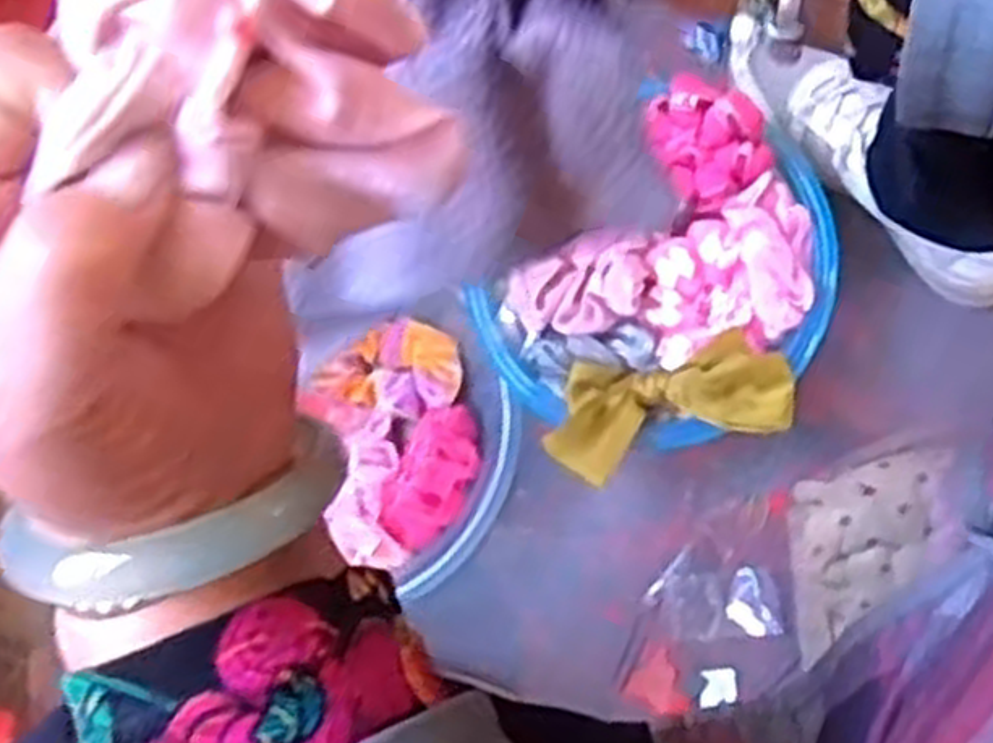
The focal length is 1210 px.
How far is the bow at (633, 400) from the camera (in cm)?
71.2
